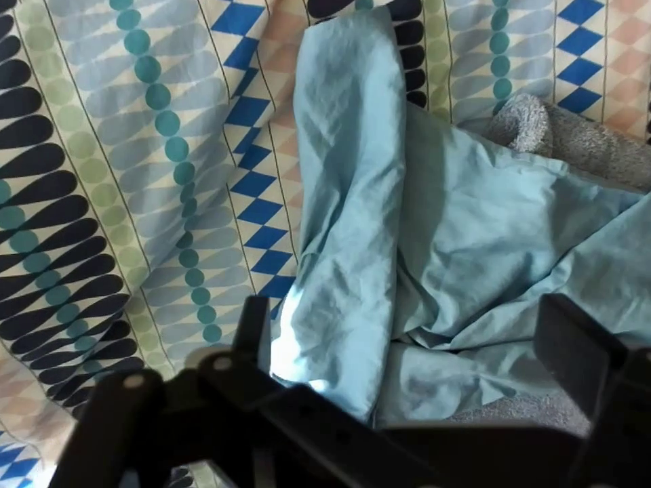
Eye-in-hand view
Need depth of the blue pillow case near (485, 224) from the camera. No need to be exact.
roughly 42 cm
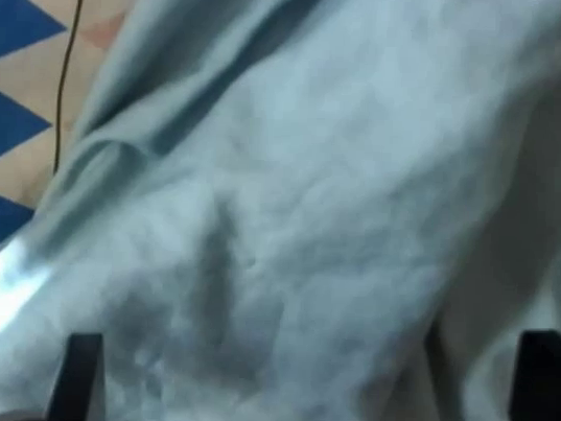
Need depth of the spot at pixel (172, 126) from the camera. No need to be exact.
roughly 16 cm
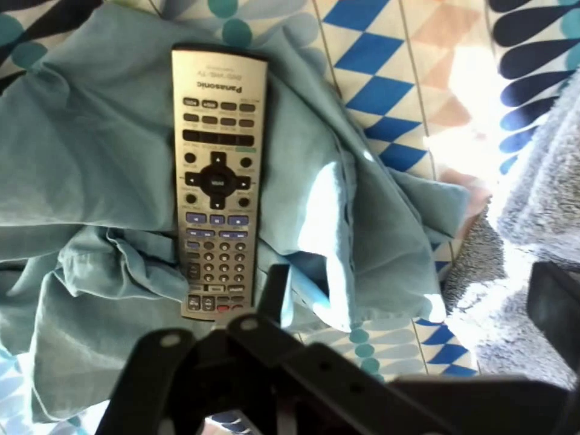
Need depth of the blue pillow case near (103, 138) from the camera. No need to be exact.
roughly 26 cm
